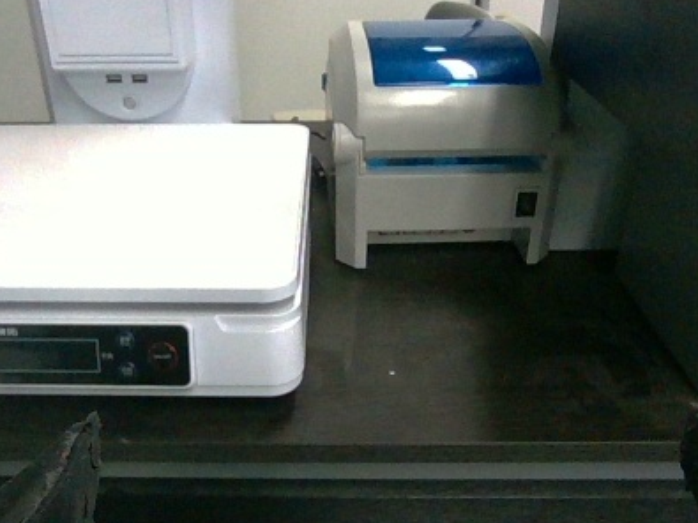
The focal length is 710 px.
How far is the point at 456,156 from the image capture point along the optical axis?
53.8cm

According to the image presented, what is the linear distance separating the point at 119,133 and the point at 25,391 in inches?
10.82

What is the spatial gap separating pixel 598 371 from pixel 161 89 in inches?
17.92

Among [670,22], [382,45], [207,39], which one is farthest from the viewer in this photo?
[207,39]

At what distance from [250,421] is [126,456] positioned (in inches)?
2.86

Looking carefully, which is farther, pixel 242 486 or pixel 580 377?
pixel 580 377

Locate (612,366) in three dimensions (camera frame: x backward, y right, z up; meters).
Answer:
(-0.472, 0.171, -0.069)

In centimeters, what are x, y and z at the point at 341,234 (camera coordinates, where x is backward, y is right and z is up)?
(-57.6, -0.6, 2.2)

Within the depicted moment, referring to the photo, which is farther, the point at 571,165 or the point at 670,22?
the point at 571,165

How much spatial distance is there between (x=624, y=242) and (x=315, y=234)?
25.0 cm

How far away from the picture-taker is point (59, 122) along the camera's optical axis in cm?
69.9

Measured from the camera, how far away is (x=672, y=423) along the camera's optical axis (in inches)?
16.70

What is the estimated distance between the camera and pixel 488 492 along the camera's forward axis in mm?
425

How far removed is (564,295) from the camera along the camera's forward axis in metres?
0.550

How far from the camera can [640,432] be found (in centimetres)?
41.8

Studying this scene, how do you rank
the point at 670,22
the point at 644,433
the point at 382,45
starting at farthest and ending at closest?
the point at 382,45 > the point at 644,433 > the point at 670,22

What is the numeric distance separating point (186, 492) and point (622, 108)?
0.334 metres

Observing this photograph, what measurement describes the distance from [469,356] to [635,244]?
6.38 inches

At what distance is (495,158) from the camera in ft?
1.804

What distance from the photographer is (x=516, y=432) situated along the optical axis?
0.416 m

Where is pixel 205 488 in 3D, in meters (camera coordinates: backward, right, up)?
(-0.412, -0.084, -0.133)

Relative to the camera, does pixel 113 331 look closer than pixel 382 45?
Yes

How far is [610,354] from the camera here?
1.587 ft
